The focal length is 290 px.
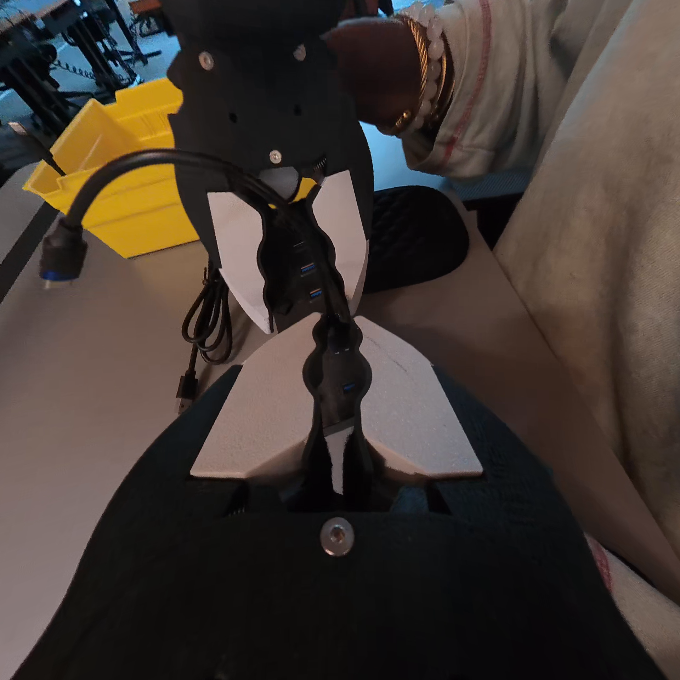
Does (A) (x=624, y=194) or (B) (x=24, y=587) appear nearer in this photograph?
(A) (x=624, y=194)

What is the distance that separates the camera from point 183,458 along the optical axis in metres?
0.07

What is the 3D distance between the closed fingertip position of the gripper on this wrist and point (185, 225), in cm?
28.1

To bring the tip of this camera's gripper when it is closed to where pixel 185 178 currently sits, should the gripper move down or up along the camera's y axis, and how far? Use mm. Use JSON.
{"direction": "up", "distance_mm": 71}

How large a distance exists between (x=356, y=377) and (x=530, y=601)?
110mm

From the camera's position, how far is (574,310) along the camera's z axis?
0.18 meters

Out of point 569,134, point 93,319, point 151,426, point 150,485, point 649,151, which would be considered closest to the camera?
point 150,485

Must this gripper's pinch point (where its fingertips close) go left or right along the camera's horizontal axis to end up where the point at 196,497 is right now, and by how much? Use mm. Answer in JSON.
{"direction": "left", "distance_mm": 29}

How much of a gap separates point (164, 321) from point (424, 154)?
0.980 ft

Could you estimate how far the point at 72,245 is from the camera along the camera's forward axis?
10.1cm

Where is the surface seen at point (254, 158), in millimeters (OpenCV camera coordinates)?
(-42, -90, 141)

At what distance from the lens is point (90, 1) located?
8.589 feet

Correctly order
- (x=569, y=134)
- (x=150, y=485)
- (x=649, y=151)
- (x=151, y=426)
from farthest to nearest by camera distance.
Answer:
(x=151, y=426), (x=569, y=134), (x=649, y=151), (x=150, y=485)

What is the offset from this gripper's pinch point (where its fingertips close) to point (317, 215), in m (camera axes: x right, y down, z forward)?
(-0.012, -0.062, 0.020)

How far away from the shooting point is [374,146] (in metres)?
0.39

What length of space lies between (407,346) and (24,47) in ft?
10.45

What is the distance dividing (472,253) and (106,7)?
5305mm

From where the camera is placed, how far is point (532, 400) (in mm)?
191

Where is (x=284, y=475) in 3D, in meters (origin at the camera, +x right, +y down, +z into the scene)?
(-0.013, 0.032, 0.068)

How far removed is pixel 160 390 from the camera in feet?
0.81

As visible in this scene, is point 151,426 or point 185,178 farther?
point 151,426

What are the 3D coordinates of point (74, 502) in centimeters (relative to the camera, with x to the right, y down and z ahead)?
(-19.4, 11.9, 20.9)

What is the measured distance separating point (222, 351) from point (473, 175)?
28.9cm

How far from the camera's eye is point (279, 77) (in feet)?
0.42

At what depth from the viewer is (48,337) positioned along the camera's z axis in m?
0.31

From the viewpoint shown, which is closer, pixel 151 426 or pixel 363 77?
pixel 363 77

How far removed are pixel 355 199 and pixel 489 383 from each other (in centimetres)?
15.2
